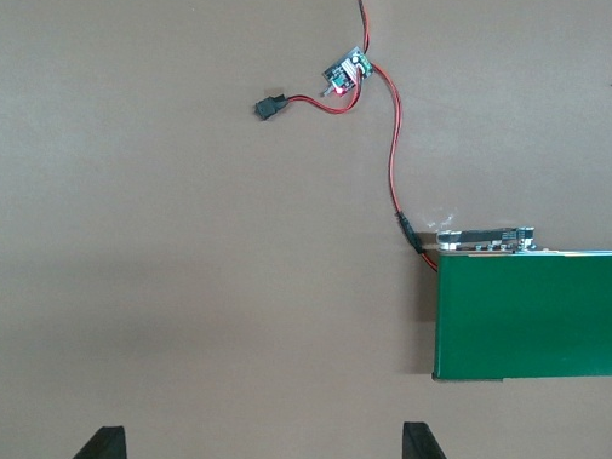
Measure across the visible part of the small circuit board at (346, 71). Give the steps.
Physical size ≈ 5.2 cm
Opposite edges: (329, 84), (366, 58)
Size in pixels = √((366 - 329)² + (84 - 58)²) = 45 px
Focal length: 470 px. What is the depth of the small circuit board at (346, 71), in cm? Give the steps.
Depth = focal length × physical size / size in pixels = 470 × 5.2 / 45 = 54.3 cm
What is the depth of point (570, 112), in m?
0.570
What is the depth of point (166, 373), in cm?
62.6
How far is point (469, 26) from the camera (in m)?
0.552
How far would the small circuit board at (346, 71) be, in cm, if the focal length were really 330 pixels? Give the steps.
Depth = focal length × physical size / size in pixels = 330 × 5.2 / 45 = 38.1 cm
